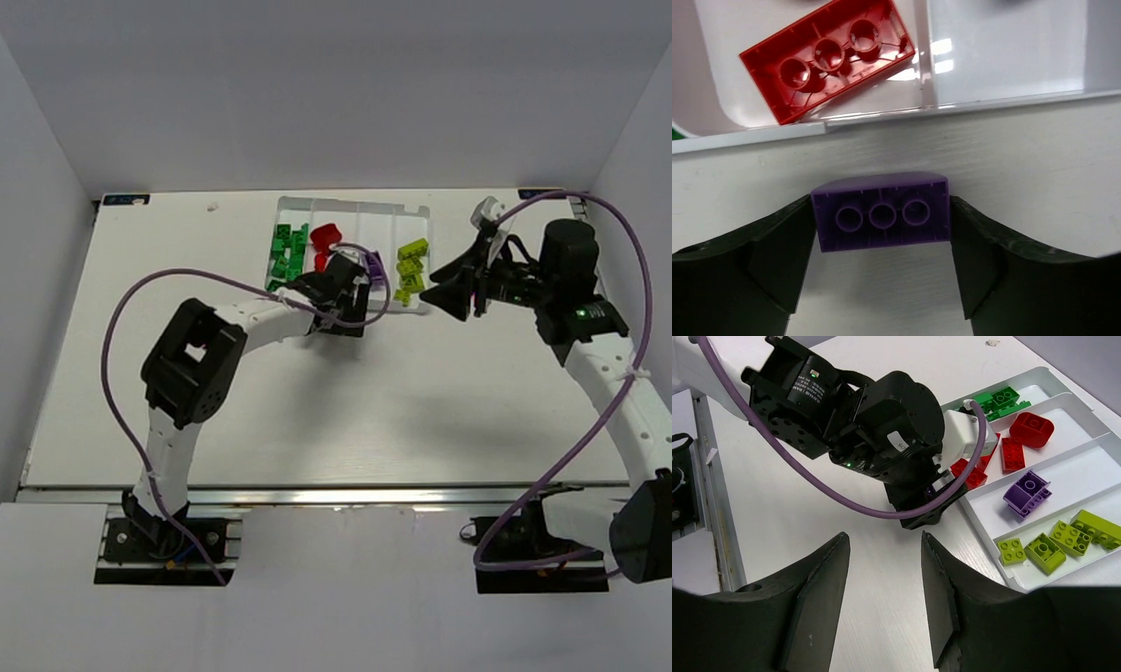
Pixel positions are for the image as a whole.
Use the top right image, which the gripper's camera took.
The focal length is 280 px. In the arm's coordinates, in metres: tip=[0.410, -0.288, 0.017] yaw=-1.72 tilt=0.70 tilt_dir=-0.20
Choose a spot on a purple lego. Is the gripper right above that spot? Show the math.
Purple lego: at (880, 211)
Spot straight below the gripper: (881, 201)
Gap right in the picture ≈ 0.000 m
Gap up in the picture ≈ 0.002 m
Picture right, in the arm's axes = (cos(yaw), sin(yaw)) = (cos(-1.72), sin(-1.72)) = (-0.149, -0.989)
Picture up, in the arm's axes = (-sin(yaw), cos(yaw)) = (0.989, -0.149)
Move = gap right × picture right + gap up × picture up = 0.000 × (-0.149, -0.989) + 0.002 × (0.989, -0.149) = (0.002, 0.000) m
Target = tip + move = (0.410, -0.288) + (0.002, 0.000) = (0.412, -0.288) m
Length of the move = √(0.002² + 0.000²) = 0.002 m
Lined up (within 0.02 m)? 0.002 < 0.02, so yes
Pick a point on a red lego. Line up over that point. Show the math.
Red lego: at (829, 56)
Spot straight below the gripper: (881, 201)
Gap right in the picture ≈ -0.021 m
Gap up in the picture ≈ 0.071 m
Picture right, in the arm's axes = (cos(yaw), sin(yaw)) = (cos(-1.72), sin(-1.72)) = (-0.149, -0.989)
Picture up, in the arm's axes = (-sin(yaw), cos(yaw)) = (0.989, -0.149)
Move = gap right × picture right + gap up × picture up = -0.021 × (-0.149, -0.989) + 0.071 × (0.989, -0.149) = (0.073, 0.010) m
Target = tip + move = (0.410, -0.288) + (0.073, 0.010) = (0.483, -0.278) m
Length of the move = √(0.073² + 0.010²) = 0.074 m
Lined up already (within 0.02 m)? 0.074 ≥ 0.02, so no
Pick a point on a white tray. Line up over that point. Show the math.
White tray: at (883, 96)
Spot straight below the gripper: (881, 201)
Gap right in the picture ≈ 0.002 m
Gap up in the picture ≈ 0.055 m
Picture right, in the arm's axes = (cos(yaw), sin(yaw)) = (cos(-1.72), sin(-1.72)) = (-0.149, -0.989)
Picture up, in the arm's axes = (-sin(yaw), cos(yaw)) = (0.989, -0.149)
Move = gap right × picture right + gap up × picture up = 0.002 × (-0.149, -0.989) + 0.055 × (0.989, -0.149) = (0.054, -0.010) m
Target = tip + move = (0.410, -0.288) + (0.054, -0.010) = (0.464, -0.298) m
Length of the move = √(0.054² + (-0.010)²) = 0.055 m
Lined up already (within 0.02 m)? 0.055 ≥ 0.02, so no
